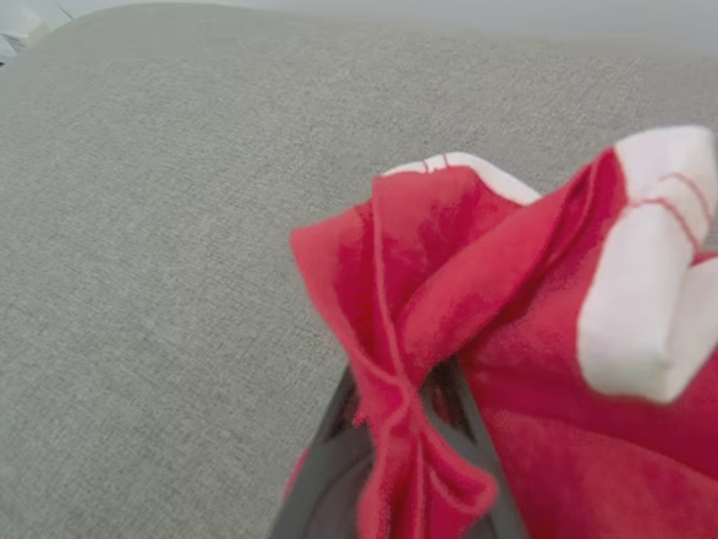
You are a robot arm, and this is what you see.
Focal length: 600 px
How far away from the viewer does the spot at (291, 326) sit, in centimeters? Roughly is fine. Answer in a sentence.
In this image, the depth of the spot at (291, 326) is roughly 20 centimetres.
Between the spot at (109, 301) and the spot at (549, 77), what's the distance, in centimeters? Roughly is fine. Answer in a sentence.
Going straight from the spot at (109, 301) to the spot at (549, 77) covers 20 centimetres.
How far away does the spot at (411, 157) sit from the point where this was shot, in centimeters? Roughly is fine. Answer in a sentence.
By my estimate, the spot at (411, 157) is 24 centimetres from the camera.
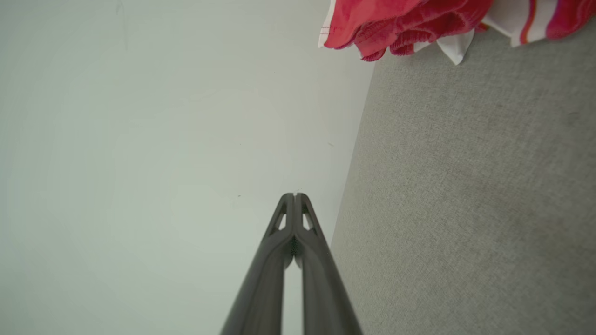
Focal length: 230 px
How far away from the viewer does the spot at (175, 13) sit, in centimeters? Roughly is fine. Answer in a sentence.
In this image, the depth of the spot at (175, 13) is roughly 40 centimetres.
